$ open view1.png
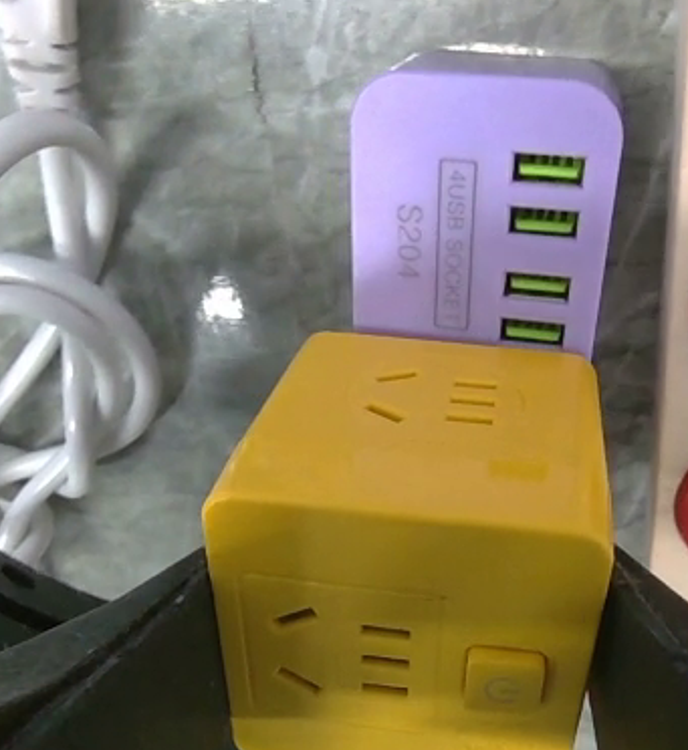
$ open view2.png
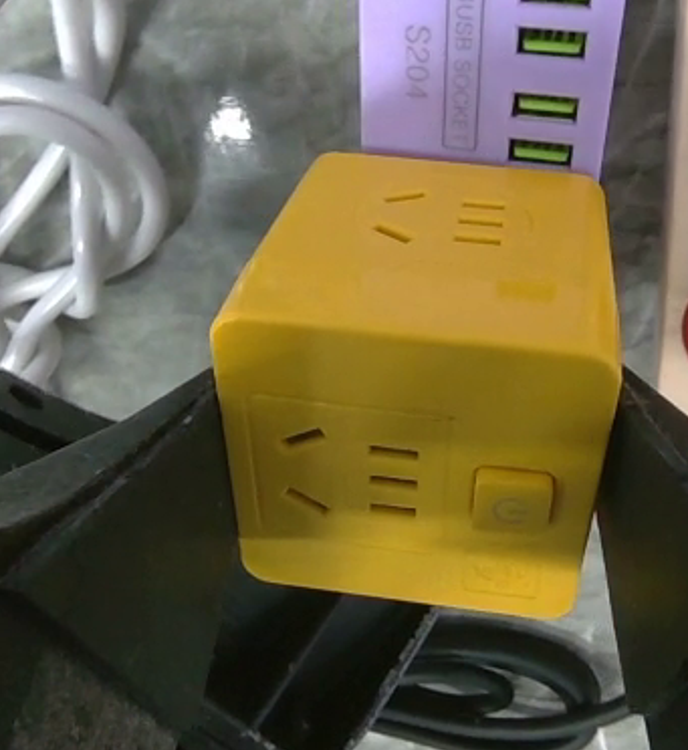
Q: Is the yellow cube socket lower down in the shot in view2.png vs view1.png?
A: No
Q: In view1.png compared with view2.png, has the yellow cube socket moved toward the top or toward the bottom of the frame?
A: Toward the bottom
